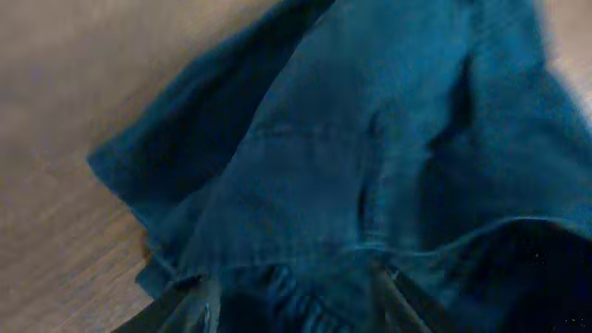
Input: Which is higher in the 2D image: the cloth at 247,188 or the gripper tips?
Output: the cloth at 247,188
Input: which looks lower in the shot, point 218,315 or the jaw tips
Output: point 218,315
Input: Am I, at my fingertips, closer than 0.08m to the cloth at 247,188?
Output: yes
